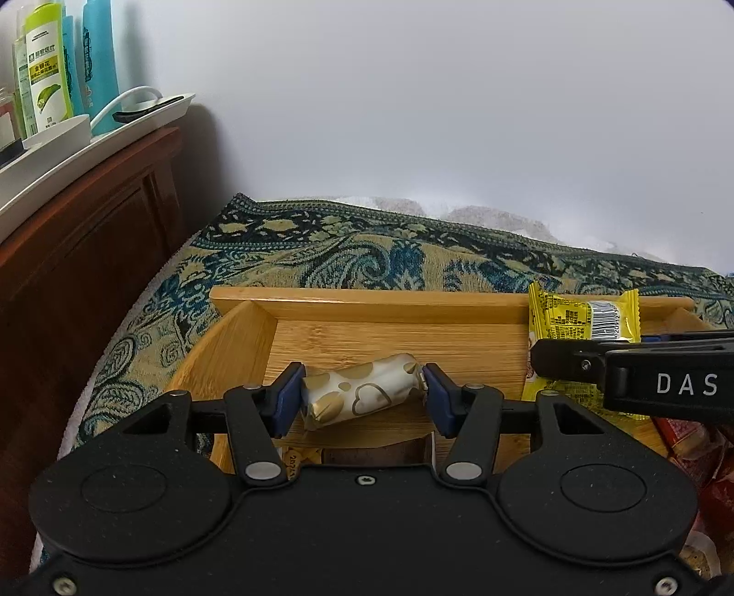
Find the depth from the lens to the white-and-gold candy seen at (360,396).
Its depth is about 13.2cm.

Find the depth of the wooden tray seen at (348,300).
Its depth is about 19.3cm.

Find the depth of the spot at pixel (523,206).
Its depth is about 35.6cm.

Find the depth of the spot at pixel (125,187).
Its depth is about 21.5cm.

